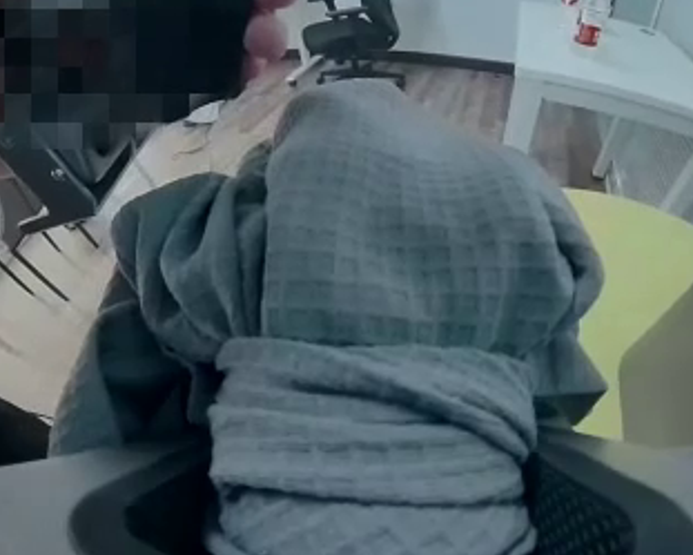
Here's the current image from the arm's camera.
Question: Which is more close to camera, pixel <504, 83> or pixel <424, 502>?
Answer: pixel <424, 502>

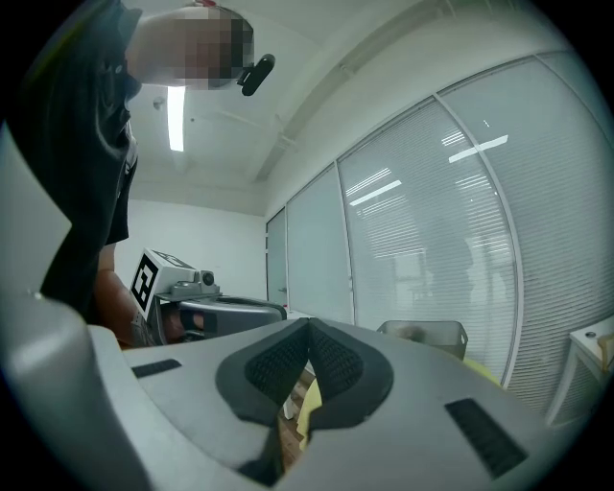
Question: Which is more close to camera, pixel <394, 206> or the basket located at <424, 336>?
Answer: the basket located at <424, 336>

